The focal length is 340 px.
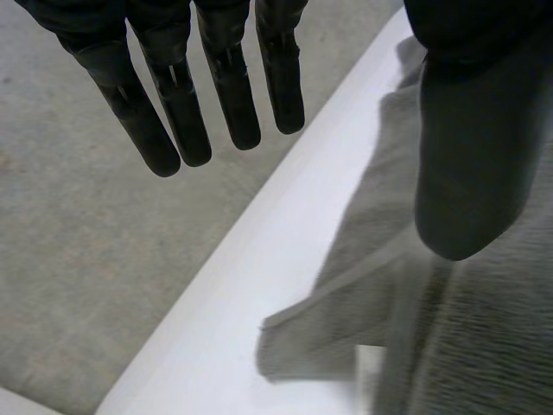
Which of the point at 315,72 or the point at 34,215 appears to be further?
the point at 315,72

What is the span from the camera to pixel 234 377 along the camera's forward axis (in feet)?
1.242

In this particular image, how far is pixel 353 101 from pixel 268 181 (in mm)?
251

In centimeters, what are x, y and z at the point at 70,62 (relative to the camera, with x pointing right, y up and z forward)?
(-38.3, 27.4, 62.2)

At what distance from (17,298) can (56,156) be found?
265 mm

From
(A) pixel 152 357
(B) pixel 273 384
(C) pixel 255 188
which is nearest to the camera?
(B) pixel 273 384

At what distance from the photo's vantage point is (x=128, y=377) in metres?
0.628

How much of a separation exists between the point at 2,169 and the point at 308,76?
0.653m

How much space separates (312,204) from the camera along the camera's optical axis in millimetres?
547

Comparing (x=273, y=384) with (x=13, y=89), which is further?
(x=13, y=89)

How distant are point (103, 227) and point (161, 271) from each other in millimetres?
141

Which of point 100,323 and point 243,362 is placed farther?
point 100,323

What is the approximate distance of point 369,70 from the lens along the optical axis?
2.492 ft

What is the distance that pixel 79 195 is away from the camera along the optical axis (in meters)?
0.636

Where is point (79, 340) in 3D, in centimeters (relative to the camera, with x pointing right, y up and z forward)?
(-37.9, -25.0, 64.6)

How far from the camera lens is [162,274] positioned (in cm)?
70.1

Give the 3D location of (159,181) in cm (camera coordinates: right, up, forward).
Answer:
(-24.1, 5.8, 69.2)

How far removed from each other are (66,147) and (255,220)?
0.375 meters

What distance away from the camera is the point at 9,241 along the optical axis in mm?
597

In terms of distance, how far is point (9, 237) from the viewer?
23.47 inches

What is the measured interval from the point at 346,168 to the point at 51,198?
0.535 metres

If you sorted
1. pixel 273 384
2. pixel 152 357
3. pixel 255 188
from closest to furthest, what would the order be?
pixel 273 384 < pixel 152 357 < pixel 255 188

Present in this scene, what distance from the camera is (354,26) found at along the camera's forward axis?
34.21 inches
